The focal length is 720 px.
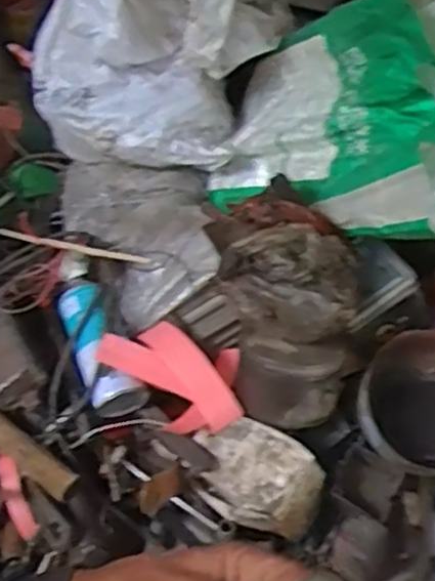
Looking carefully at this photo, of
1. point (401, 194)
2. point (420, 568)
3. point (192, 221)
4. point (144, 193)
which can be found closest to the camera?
point (401, 194)

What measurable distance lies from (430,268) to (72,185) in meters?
0.575

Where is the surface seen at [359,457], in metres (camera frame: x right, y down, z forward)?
(0.176, 0.207, 0.878)

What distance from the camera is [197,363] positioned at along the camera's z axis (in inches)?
36.66

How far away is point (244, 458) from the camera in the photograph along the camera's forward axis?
86.5 centimetres

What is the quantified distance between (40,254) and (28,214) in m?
0.238

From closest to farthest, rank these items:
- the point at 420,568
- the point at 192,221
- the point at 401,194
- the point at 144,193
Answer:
the point at 401,194
the point at 420,568
the point at 192,221
the point at 144,193

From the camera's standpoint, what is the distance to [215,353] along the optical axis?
981mm

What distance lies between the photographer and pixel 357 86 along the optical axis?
0.893m

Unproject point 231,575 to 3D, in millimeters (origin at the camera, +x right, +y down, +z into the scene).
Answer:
(7, 146, 363)

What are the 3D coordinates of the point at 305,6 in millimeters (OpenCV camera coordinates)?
(169, -537, 1403)

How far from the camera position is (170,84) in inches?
42.05

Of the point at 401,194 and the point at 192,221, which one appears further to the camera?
the point at 192,221

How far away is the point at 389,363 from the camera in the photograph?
93.9 cm

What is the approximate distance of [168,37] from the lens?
105.3cm

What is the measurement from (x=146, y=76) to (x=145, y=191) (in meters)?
0.163

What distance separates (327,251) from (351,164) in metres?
0.154

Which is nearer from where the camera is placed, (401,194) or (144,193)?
(401,194)

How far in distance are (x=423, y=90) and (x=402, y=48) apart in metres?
0.052

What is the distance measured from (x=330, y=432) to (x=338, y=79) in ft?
1.477

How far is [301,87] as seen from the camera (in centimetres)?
100.0

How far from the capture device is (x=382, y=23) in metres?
0.793

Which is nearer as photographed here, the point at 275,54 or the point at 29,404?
the point at 29,404
